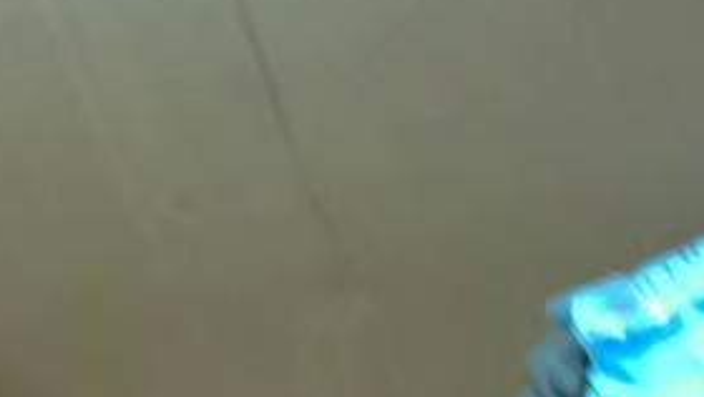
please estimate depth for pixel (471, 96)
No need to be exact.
Pixel (471, 96) sits about 0.62 m away.
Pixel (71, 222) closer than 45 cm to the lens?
No.
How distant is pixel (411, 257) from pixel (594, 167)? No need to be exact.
roughly 0.15 m
